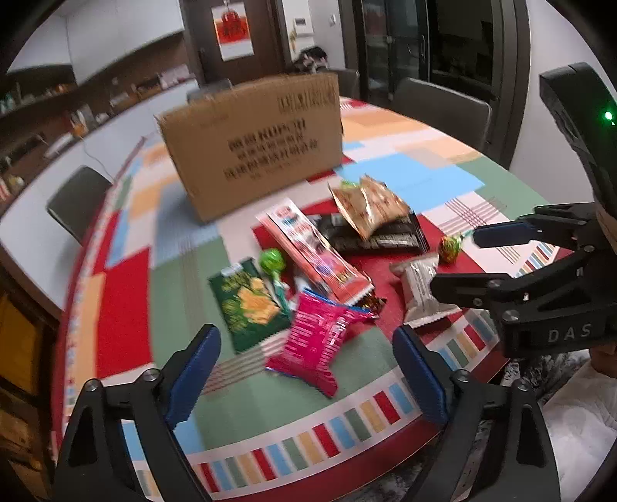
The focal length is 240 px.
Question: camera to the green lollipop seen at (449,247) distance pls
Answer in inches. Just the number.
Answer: 7.9

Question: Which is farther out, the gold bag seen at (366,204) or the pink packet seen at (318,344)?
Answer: gold bag

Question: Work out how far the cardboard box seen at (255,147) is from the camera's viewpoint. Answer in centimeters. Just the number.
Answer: 26.1

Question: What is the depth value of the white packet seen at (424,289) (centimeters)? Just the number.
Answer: 17.3

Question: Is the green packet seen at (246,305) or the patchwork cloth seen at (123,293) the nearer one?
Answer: green packet

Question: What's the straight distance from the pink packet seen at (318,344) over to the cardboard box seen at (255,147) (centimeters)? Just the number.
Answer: 23.5

